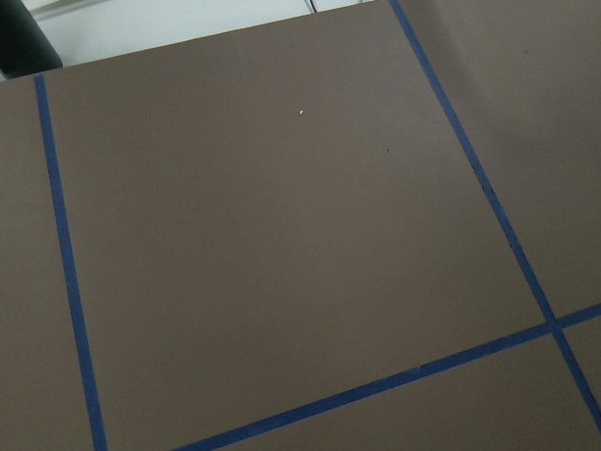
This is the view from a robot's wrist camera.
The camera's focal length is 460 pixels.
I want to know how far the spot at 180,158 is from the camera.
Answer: 450 millimeters
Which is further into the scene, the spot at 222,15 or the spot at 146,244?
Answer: The spot at 222,15
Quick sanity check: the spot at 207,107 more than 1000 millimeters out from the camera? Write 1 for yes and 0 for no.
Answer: 0
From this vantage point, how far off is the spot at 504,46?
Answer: 517 millimeters
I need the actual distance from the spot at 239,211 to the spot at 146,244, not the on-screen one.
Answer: 90 millimeters
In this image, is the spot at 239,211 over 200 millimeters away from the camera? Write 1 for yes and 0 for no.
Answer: 1
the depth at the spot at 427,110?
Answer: 483 millimeters
